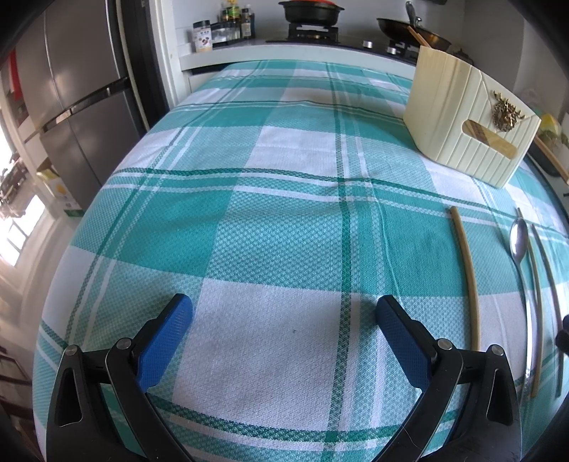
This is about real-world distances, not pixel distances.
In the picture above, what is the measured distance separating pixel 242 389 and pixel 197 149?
8.15 inches

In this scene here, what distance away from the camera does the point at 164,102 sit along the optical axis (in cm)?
50.6

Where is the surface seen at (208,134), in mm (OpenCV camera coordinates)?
(-82, -112, 215)

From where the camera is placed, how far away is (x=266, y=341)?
0.099 m

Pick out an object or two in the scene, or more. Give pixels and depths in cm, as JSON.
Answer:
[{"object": "teal plaid cloth", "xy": [285, 231], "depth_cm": 13.7}]

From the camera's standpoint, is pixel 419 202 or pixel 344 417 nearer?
pixel 344 417

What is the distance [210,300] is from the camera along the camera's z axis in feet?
0.364

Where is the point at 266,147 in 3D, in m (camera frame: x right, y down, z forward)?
(-0.016, -0.082, 0.194)

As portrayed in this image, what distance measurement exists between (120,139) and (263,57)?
0.595 meters

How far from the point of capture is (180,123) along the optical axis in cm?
23.9

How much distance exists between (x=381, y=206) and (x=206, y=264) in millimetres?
127

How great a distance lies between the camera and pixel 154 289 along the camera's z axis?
11.3 centimetres

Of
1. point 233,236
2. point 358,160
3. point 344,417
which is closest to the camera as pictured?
point 344,417

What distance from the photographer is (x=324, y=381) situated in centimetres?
8.6

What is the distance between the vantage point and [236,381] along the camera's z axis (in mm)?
86

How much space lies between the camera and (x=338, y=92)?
306 millimetres

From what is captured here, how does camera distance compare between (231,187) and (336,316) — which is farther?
(231,187)

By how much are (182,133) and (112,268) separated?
0.576 feet
